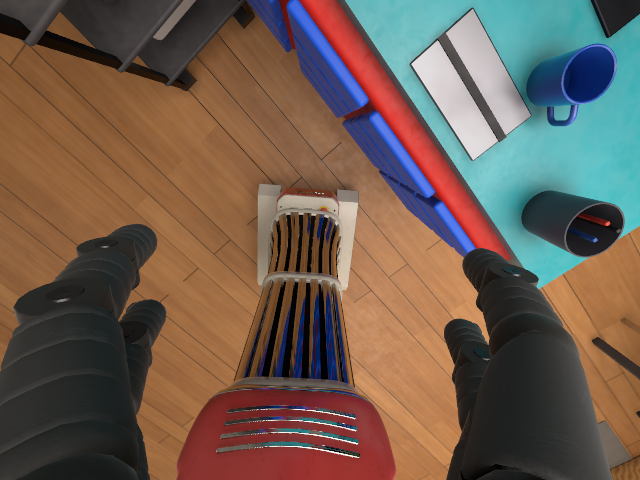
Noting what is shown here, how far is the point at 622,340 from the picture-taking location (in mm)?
1889

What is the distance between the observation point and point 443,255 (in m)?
1.653

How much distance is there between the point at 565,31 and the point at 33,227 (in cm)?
224.3

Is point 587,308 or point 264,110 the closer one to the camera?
point 264,110

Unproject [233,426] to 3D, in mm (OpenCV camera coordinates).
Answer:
(-132, 284, 446)

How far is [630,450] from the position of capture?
7.436ft

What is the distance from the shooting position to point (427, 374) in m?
1.960

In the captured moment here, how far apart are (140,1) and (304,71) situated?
518mm

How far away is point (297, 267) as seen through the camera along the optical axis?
1022 millimetres

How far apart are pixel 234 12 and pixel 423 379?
223.4 centimetres

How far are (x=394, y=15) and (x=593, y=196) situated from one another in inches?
23.18

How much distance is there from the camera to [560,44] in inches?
21.93

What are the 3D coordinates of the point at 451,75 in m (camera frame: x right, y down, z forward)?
(0.254, -0.317, 0.565)

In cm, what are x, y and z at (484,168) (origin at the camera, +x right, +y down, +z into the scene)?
(35.7, -15.5, 63.6)

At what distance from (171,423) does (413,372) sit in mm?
1732

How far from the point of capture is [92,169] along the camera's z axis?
145.4cm

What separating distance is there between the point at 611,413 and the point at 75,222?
3704mm

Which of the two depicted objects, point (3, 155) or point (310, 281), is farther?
point (3, 155)

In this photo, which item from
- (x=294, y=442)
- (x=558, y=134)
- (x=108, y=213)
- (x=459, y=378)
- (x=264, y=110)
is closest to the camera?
(x=459, y=378)

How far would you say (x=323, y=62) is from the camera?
2.080ft

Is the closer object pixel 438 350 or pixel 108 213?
pixel 108 213

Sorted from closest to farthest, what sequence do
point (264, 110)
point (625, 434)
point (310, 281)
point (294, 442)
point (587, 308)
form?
point (294, 442)
point (310, 281)
point (264, 110)
point (587, 308)
point (625, 434)

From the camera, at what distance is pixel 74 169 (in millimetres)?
1452
